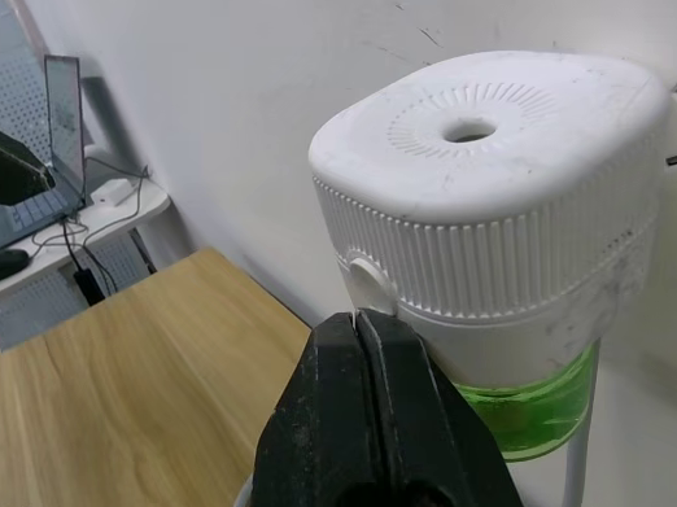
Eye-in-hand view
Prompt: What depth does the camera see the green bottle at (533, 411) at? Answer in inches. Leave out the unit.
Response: 4.2

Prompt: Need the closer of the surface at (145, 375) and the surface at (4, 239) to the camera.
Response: surface at (145, 375)

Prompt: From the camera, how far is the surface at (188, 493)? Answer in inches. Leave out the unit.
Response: 13.1

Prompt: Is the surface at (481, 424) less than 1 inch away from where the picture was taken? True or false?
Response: False.

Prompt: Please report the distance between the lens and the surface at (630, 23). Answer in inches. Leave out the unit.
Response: 4.2

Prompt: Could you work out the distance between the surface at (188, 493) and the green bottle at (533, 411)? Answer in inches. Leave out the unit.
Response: 11.7

